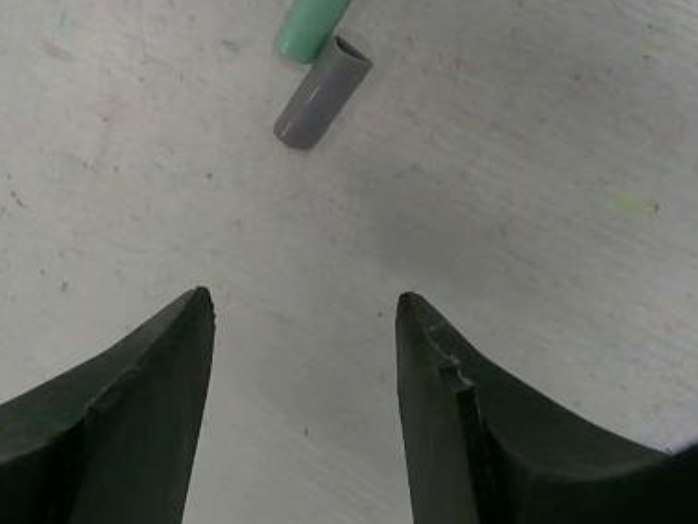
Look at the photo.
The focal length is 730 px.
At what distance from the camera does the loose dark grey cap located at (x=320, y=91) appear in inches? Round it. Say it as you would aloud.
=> Seven inches
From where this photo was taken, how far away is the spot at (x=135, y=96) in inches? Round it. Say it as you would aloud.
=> Eight inches
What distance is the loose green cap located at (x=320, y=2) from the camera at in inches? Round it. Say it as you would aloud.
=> Seven inches
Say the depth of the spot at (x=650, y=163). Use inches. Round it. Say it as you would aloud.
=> Seven inches
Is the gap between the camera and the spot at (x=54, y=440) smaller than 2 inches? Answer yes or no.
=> No
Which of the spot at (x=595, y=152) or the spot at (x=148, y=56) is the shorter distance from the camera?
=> The spot at (x=595, y=152)
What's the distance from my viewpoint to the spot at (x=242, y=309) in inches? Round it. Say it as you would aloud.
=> Nine inches
